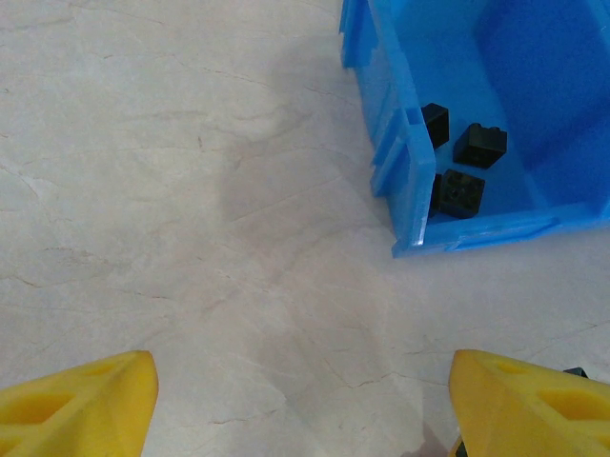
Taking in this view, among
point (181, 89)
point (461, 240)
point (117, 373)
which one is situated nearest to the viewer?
point (117, 373)

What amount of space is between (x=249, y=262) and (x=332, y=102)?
0.557 ft

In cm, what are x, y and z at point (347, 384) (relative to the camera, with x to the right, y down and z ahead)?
(3.6, 11.5, 27.8)

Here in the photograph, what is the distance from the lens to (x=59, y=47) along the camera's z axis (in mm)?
366

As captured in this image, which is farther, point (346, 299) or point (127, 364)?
point (346, 299)

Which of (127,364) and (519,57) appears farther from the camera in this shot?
(519,57)

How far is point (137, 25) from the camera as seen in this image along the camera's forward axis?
1.232 ft

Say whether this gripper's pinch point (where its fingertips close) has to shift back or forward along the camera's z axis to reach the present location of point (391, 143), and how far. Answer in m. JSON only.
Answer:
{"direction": "forward", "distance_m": 0.160}

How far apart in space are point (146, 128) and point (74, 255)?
128mm

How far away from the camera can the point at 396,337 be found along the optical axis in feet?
0.95

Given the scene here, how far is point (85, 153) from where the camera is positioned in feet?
1.09

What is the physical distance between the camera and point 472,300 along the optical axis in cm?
29.8

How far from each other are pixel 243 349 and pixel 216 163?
16.0 cm

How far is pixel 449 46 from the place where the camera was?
367mm

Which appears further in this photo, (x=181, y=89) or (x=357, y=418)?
(x=181, y=89)

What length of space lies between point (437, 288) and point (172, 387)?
8.57 inches

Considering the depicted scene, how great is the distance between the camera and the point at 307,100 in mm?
352

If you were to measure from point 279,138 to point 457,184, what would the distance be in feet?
0.52

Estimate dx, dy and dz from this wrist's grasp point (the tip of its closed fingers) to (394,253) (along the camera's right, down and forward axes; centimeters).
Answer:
(7.0, -1.7, 18.8)

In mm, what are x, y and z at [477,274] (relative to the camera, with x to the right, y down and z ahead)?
(145, 37, 304)

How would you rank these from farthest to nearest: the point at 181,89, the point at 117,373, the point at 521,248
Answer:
the point at 181,89 → the point at 521,248 → the point at 117,373

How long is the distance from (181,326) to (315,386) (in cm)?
11.2

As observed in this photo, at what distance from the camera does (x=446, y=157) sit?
0.33m

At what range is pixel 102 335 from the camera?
28.5 cm

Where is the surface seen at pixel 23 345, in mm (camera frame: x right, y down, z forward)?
(-210, 88, 281)

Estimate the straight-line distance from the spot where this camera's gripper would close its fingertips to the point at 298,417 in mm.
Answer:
204

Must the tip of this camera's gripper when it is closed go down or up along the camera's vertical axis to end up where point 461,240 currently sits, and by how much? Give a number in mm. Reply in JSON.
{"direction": "up", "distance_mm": 28}
